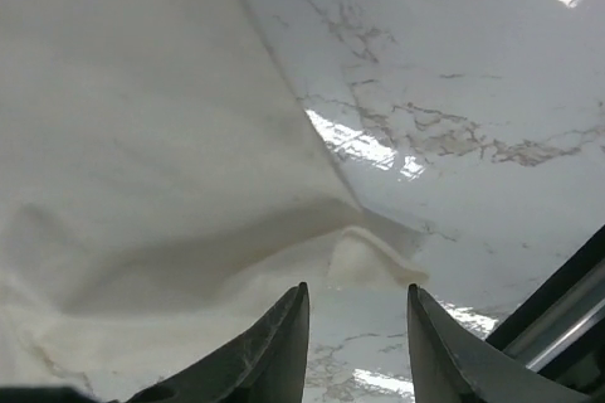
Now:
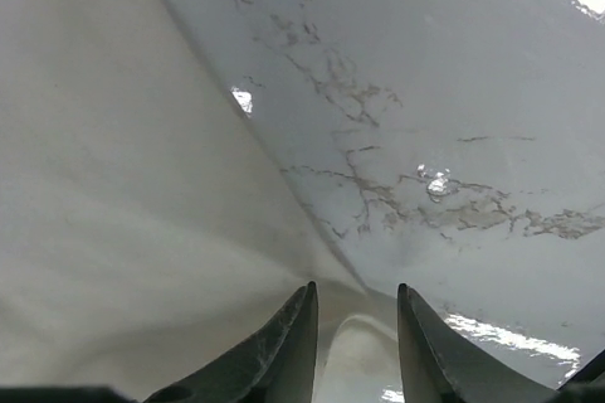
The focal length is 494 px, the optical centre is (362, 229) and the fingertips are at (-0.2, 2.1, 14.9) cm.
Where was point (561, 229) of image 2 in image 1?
[522, 157]
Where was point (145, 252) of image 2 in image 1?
[176, 170]
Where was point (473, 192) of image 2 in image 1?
[452, 122]
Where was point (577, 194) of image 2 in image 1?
[535, 127]
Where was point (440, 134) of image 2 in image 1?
[427, 70]
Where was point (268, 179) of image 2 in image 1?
[286, 106]
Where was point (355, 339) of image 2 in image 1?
[351, 251]
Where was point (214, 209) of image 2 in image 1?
[239, 131]
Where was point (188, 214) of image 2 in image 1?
[216, 136]
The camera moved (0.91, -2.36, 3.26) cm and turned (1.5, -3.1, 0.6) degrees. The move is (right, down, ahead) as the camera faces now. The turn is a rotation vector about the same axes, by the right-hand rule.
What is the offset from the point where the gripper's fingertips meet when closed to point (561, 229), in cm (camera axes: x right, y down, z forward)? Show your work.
Match in image 1: (522, 157)
Lens distortion: small
Without the rotation = (522, 157) rotated by (-1.5, 3.1, -0.6) degrees = (551, 167)
Shift in y = 167 - 229 = -62 px
Pixels from centre = 167 - 229 = -62 px
Depth = (focal length * move down - pixels from centre * move ahead) / shift = (494 * (-2.36) - (-62) * 3.26) / (-62) = (-1165.84 - (-202.12)) / (-62) = -963.72 / (-62) = 15.5 cm
Right of the camera = (x - centre x) * depth / focal length = (561 - 362) * 15.5 / 494 = 6.2 cm
Down from the camera = (y - centre y) * depth / focal length = (229 - 229) * 15.5 / 494 = 0.0 cm
From the fingertips = (right, down, depth) - fingertips = (6.2, 0.0, 15.5) - (-0.2, 2.1, 14.9) = (6.4, -2.1, 0.6) cm
Would closing now pinch that exact spot? no
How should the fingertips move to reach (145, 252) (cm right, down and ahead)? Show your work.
Match in image 1: (176, 170)
Lens distortion: small
Without the rotation = (176, 170) rotated by (-1.5, 3.1, -0.6) degrees = (206, 186)
Shift in y = 186 - 252 = -66 px
Pixels from centre = 186 - 229 = -43 px
Depth = (focal length * move down - pixels from centre * move ahead) / shift = (494 * (-2.36) - (-43) * 3.26) / (-66) = (-1165.84 - (-140.18)) / (-66) = -1025.66 / (-66) = 15.5 cm
Right of the camera = (x - centre x) * depth / focal length = (145 - 362) * 15.5 / 494 = -6.8 cm
Down from the camera = (y - centre y) * depth / focal length = (252 - 229) * 15.5 / 494 = 0.7 cm
From the fingertips = (right, down, depth) - fingertips = (-6.8, 0.7, 15.5) - (-0.2, 2.1, 14.9) = (-6.6, -1.4, 0.6) cm
Would closing now pinch that exact spot? no
